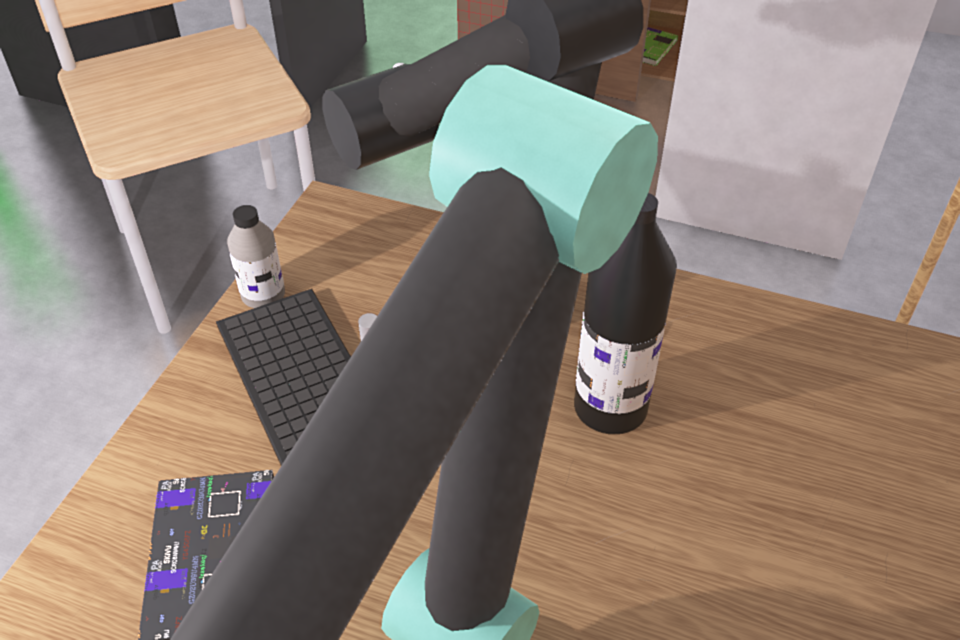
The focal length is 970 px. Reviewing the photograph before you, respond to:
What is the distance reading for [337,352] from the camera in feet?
3.92

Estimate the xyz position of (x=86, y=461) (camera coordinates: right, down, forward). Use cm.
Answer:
(-78.4, 28.2, 194.1)

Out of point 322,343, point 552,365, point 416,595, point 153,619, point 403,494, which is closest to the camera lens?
point 403,494

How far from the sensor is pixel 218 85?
6.703 feet

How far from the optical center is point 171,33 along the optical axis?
2533 mm

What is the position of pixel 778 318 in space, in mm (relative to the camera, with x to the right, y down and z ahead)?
(385, -2, 1257)

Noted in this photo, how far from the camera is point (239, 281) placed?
4.082 ft

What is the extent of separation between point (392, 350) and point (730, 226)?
201.3 centimetres

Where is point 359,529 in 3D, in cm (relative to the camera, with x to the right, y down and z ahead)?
(-5.9, 10.3, 47.9)

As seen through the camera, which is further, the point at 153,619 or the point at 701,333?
the point at 701,333

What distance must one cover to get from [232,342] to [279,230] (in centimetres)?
22.8

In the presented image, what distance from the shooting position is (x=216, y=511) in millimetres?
1016

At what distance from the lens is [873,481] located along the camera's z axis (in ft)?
3.56

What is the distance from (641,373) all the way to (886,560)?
0.32 meters

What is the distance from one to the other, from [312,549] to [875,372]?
0.92 metres

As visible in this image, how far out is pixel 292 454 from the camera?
50.4 centimetres

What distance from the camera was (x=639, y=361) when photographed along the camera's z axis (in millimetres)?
1039

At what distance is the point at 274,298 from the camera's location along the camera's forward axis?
1.27 metres

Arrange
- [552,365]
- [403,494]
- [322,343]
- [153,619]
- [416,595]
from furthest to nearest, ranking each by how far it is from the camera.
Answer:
[322,343] > [153,619] > [416,595] > [552,365] > [403,494]

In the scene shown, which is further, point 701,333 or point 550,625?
point 701,333

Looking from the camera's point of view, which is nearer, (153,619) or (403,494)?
(403,494)

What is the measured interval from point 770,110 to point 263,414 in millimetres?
1459

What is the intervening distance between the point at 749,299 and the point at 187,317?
1383 mm
